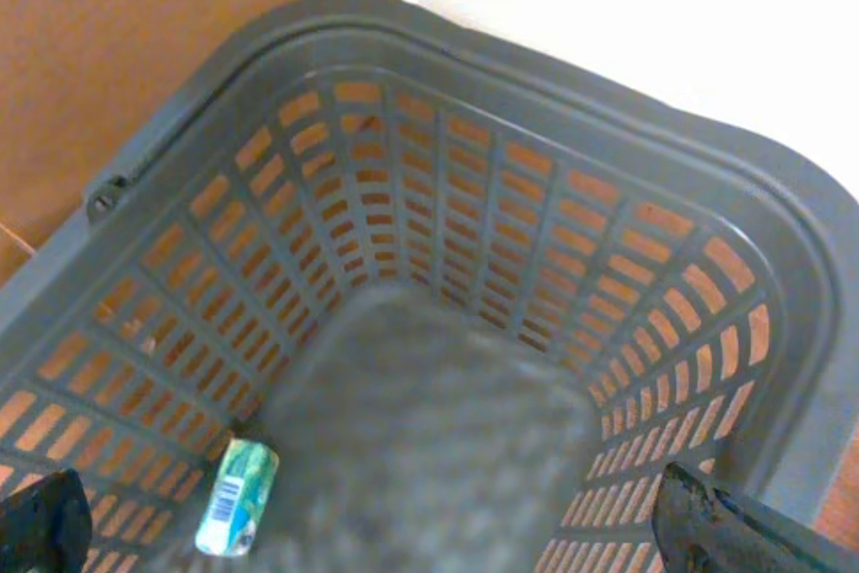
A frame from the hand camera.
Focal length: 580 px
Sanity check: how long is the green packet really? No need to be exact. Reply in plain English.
End to end, the green packet spans about 7 centimeters.
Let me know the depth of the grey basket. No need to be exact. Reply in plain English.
The grey basket is at a depth of 35 centimeters.
